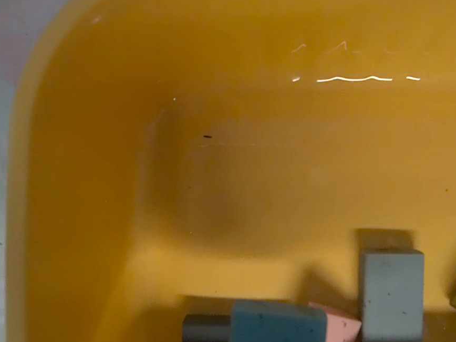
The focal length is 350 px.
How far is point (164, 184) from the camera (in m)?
0.15
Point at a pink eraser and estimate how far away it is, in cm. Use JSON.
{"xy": [342, 325], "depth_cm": 14.0}
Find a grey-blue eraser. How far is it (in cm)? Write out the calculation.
Location: (391, 272)
Edge pixels: (361, 308), (422, 308)
Span in pixels = 422 − 361 = 61 px
Physical span ≈ 2.5 cm
Distance = focal length × physical span / span in pixels = 350 × 2.5 / 61 = 14.3 cm
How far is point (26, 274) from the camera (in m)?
0.09
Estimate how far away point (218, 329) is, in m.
0.15
